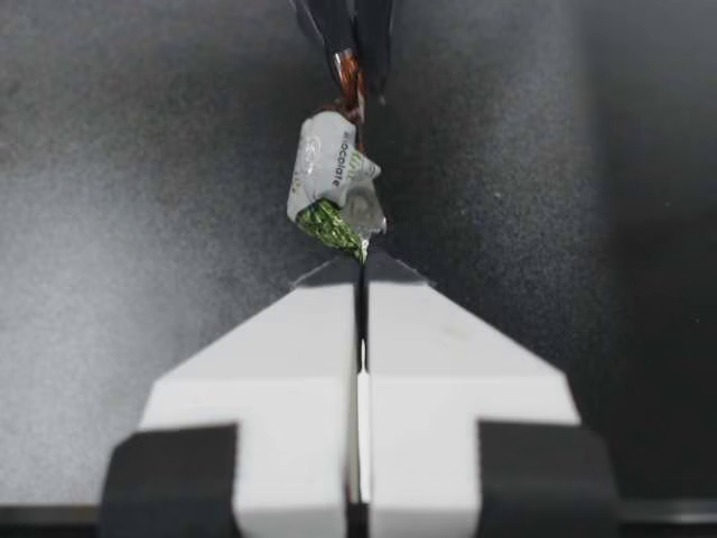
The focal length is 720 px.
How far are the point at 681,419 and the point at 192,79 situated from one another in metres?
0.306

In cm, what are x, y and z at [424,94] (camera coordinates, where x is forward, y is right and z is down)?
(38.9, 3.7, -10.1)

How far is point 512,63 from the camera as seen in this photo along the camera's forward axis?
39.2 cm

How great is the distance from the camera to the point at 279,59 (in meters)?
0.399

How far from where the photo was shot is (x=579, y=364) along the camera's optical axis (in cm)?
33.7

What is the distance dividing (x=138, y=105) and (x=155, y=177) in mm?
47

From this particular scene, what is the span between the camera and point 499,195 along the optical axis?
366 millimetres

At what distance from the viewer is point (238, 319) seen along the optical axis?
13.80 inches

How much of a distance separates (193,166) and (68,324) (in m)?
0.103

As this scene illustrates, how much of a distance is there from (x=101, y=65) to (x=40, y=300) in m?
0.140

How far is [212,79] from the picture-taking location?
396 mm

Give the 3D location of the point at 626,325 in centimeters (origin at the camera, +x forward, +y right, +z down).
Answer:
(34.1, 13.0, 2.2)

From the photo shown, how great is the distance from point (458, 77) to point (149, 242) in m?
0.188

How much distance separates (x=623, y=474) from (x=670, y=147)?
16.9cm

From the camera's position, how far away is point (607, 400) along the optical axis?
33.1 cm

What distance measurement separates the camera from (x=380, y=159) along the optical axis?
378 millimetres

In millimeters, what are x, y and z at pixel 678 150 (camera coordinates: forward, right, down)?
(368, 167, -66)

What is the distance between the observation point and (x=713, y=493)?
0.316 m
